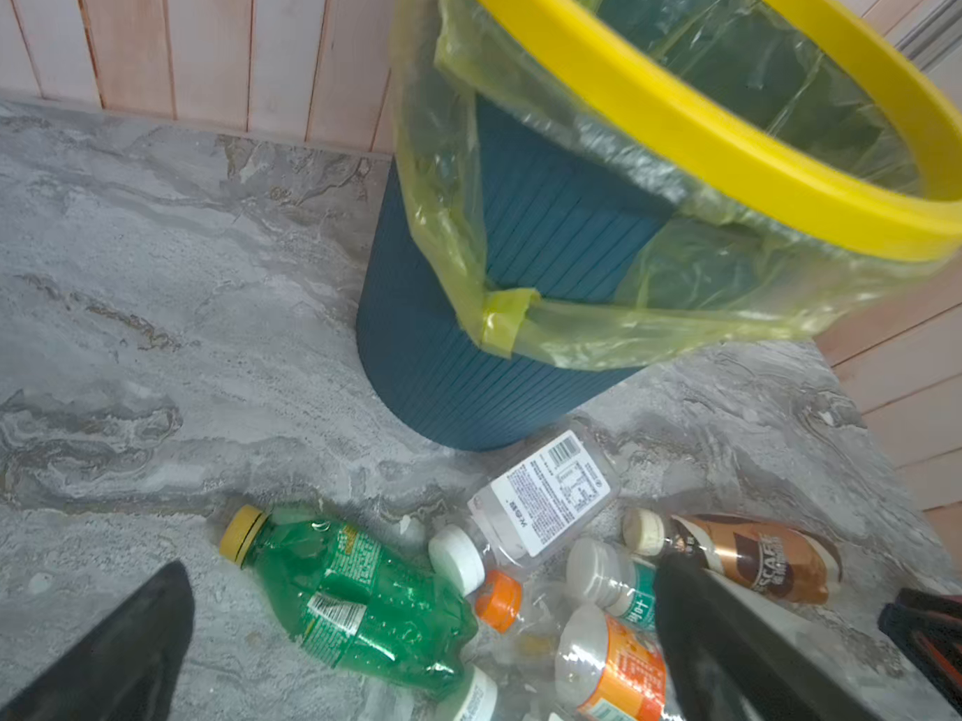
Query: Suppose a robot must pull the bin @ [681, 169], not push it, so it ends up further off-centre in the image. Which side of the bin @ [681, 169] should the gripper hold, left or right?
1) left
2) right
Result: 2
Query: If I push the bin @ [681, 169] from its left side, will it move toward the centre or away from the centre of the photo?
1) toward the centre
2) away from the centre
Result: 2
